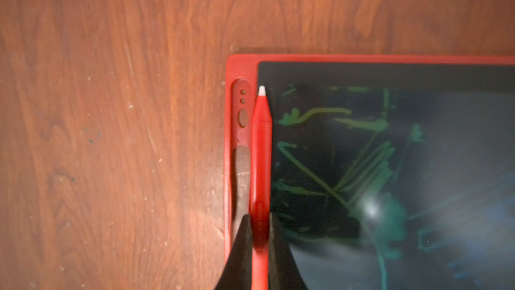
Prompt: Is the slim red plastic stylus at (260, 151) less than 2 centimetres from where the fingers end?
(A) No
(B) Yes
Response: A

